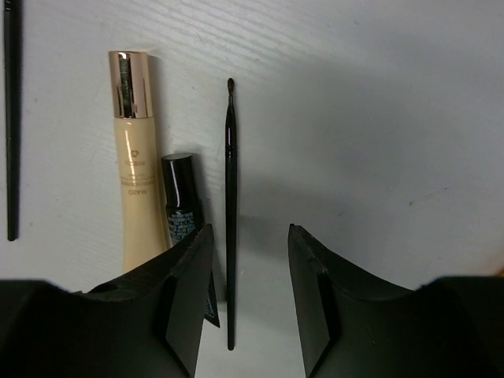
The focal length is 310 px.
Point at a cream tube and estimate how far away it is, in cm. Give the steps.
Location: (138, 181)
Edge pixels: (117, 161), (158, 159)
Size in pixels = sqrt((158 - 117)^2 + (161 - 159)^2) = 41 px
Actual size: about 1.9 cm
Depth = focal length * actual size / size in pixels = 310 * 1.9 / 41 = 14.4 cm
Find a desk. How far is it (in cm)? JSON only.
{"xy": [378, 118], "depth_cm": 14.5}
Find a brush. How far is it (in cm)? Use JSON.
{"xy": [231, 181], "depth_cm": 15.9}
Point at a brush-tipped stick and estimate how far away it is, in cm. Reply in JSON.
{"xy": [231, 213], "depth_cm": 16.6}
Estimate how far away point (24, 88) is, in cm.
15.7
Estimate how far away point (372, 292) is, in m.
0.067
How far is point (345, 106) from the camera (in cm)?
14.5
